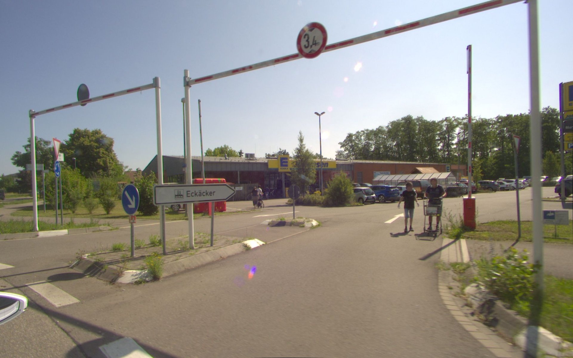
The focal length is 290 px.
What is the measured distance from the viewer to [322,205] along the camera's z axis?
25.3 metres

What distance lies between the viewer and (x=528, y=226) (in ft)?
34.1

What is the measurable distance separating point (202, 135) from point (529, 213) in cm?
1693

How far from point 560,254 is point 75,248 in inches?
452

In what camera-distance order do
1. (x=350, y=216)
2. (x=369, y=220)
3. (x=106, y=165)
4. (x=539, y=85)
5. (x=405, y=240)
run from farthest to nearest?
(x=106, y=165) > (x=350, y=216) > (x=369, y=220) > (x=405, y=240) > (x=539, y=85)

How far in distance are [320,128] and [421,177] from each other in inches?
605

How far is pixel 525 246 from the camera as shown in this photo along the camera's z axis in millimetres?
7453

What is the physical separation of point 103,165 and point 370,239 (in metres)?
53.9

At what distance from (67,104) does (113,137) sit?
50750mm

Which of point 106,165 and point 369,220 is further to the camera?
point 106,165

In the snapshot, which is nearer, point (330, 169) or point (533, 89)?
point (533, 89)

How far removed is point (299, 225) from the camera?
11.3m

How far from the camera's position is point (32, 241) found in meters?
8.34

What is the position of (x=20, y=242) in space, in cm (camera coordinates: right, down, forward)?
(-750, 157, 824)

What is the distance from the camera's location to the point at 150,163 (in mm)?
59295

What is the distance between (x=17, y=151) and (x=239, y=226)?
1821 inches

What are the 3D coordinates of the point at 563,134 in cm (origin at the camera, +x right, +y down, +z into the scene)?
(1951, -338, 2069)

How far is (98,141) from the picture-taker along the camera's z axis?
5095cm

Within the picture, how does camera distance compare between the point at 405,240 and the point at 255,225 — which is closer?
the point at 405,240

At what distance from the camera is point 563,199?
822 inches

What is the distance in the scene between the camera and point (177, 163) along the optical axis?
135ft

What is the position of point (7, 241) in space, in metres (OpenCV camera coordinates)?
(-8.02, 1.57, 8.39)

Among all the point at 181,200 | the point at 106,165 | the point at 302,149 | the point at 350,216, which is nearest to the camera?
the point at 181,200
